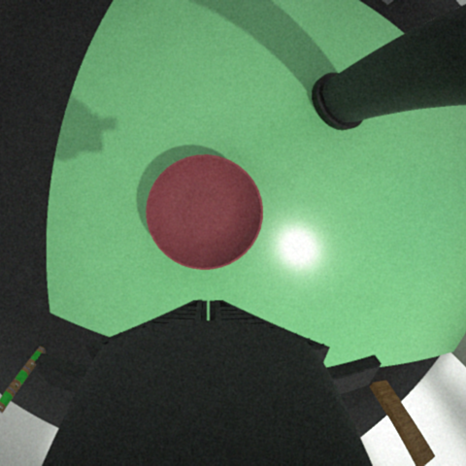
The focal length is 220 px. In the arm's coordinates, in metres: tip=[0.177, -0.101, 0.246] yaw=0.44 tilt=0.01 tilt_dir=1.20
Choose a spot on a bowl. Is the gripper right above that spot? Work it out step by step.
Bowl: at (204, 212)
Going straight down, the gripper lands at: (207, 219)
Error right in the picture ≈ -0.004 m
Error up in the picture ≈ 0.010 m
Picture right, in the arm's axes = (cos(yaw), sin(yaw)) = (cos(0.44), sin(0.44)) = (0.905, 0.426)
Picture up, in the arm's axes = (-sin(yaw), cos(yaw)) = (-0.426, 0.905)
Move = error right × picture right + error up × picture up = -0.004 × (0.905, 0.426) + 0.010 × (-0.426, 0.905) = (-0.008, 0.007) m
Target = tip + move = (0.177, -0.101) + (-0.008, 0.007) = (0.169, -0.094) m
Distance to move = √((-0.008)² + 0.007²) = 0.011 m
Lined up (within 0.02 m)? 0.011 < 0.02, so yes
